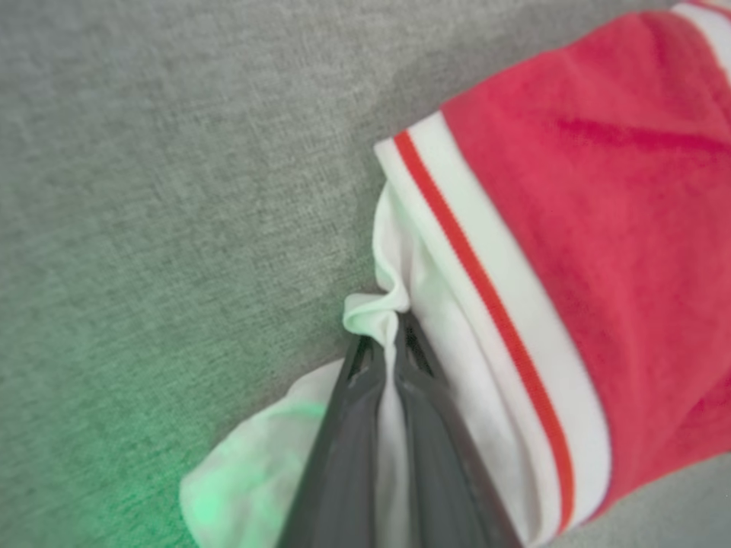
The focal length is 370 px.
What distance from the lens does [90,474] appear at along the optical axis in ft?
0.315

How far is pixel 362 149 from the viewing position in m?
0.099

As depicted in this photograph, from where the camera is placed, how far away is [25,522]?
94 mm

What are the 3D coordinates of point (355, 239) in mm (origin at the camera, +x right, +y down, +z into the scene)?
(-3, -9, 102)

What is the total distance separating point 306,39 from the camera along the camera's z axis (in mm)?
92

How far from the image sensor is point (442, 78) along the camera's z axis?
10.2cm

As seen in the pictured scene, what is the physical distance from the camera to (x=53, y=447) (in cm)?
9.3

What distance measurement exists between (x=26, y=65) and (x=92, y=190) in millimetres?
29

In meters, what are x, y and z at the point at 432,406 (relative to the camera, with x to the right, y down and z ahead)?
(0.012, 0.023, 0.068)

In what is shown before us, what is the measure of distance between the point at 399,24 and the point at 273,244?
0.066m

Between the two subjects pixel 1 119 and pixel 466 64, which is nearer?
pixel 1 119

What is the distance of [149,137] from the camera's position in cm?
8.7

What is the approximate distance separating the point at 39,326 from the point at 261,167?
0.061m

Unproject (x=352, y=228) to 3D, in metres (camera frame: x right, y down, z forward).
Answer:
(-0.004, -0.012, 0.101)

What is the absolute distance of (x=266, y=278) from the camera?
0.323 feet

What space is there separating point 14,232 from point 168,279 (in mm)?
32

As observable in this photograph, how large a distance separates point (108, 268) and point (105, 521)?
0.214ft

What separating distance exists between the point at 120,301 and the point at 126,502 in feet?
0.173

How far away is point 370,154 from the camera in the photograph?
0.100 metres
